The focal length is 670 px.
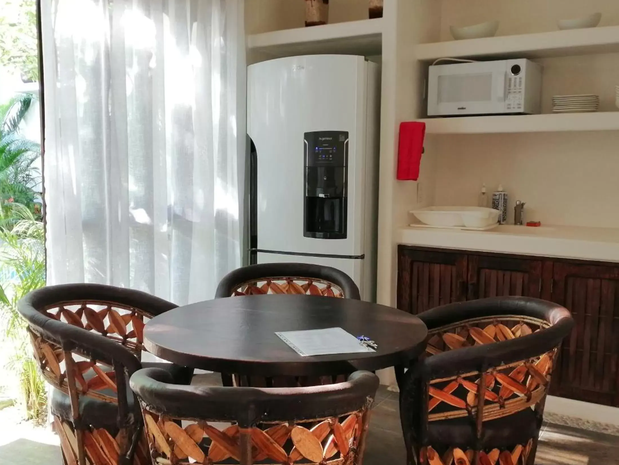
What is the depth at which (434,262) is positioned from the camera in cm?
363

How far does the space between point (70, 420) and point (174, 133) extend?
1746 mm

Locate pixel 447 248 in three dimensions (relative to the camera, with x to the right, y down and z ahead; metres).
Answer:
(0.72, 0.09, 3.59)

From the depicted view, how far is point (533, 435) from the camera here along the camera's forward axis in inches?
83.8

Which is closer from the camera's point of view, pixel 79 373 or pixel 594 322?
pixel 79 373

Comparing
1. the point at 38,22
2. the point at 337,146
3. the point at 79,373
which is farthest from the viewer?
the point at 337,146

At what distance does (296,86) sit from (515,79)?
1.13 metres

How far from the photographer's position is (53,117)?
9.02ft

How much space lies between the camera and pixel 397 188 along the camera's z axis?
12.1 ft

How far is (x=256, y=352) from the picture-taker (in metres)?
1.82

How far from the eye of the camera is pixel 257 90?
149 inches

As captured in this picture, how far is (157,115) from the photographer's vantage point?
10.8ft

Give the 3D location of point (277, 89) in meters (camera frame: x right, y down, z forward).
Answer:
(-0.18, -0.78, 3.69)

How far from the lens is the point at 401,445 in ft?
9.73

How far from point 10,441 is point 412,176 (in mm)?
2336

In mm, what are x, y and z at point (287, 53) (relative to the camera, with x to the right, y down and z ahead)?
(-140, -1119, 4215)

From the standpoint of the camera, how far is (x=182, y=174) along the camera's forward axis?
3479 millimetres

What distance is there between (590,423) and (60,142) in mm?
2786

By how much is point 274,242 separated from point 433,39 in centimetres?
154

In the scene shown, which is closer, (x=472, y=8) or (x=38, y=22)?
(x=38, y=22)

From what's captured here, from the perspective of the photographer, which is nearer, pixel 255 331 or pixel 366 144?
pixel 255 331

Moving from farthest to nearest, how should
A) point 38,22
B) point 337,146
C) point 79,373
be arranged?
point 337,146 > point 38,22 > point 79,373

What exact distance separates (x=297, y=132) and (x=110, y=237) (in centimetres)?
120
